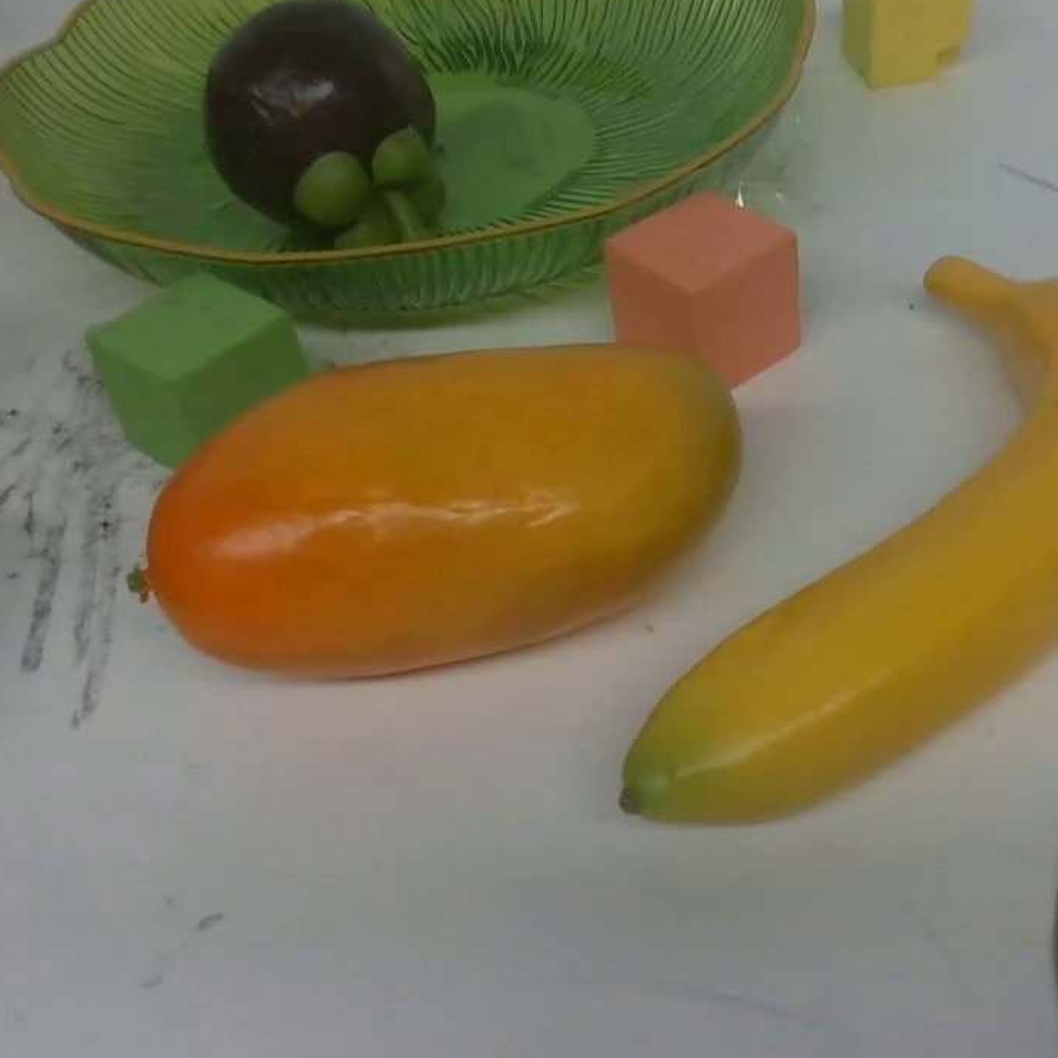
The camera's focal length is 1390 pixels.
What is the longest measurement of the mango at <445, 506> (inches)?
close to 4.6 in
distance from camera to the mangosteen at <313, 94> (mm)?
It's about 369 mm away.
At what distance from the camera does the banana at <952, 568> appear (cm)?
The camera is 26.3 cm from the banana at <952, 568>.
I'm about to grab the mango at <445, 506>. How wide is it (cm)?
Best guess: 6.3 cm.
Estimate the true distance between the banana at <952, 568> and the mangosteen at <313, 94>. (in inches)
The distance is about 8.7 in.
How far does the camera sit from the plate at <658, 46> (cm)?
Approximately 47.7 cm.
